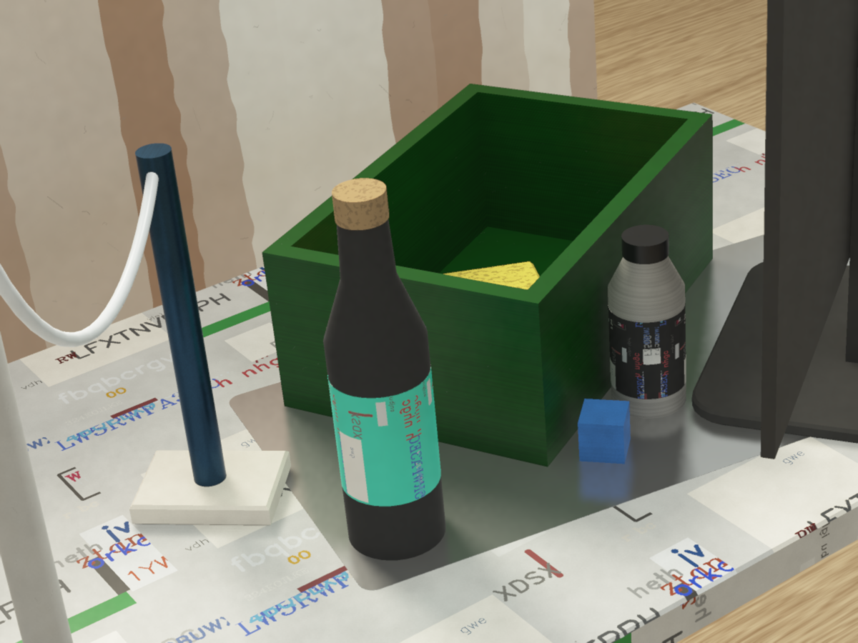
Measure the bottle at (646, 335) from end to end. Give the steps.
True size ≈ 13.0 cm
Endpoints: (645, 225), (647, 418)
Size in the image = √((647 − 645)² + (418 − 225)²) = 193 px
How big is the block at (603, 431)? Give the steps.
True size ≈ 4.0 cm
Endpoints: (602, 462), (605, 400)
Size in the image = √((605 − 602)² + (462 − 400)²) = 62 px
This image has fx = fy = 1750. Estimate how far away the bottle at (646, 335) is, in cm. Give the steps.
Distance = focal length × true size / size in the image = 1750 × 13.0 / 193 = 117.9 cm
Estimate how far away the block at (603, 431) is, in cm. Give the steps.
Distance = focal length × true size / size in the image = 1750 × 4.0 / 62 = 112.9 cm
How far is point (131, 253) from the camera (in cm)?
96.4
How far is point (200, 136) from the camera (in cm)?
149.5
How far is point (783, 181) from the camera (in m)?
0.886
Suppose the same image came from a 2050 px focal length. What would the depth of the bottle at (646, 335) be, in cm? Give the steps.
Distance = focal length × true size / size in the image = 2050 × 13.0 / 193 = 138.1 cm
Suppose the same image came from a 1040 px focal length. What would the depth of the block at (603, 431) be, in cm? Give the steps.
Distance = focal length × true size / size in the image = 1040 × 4.0 / 62 = 67.1 cm
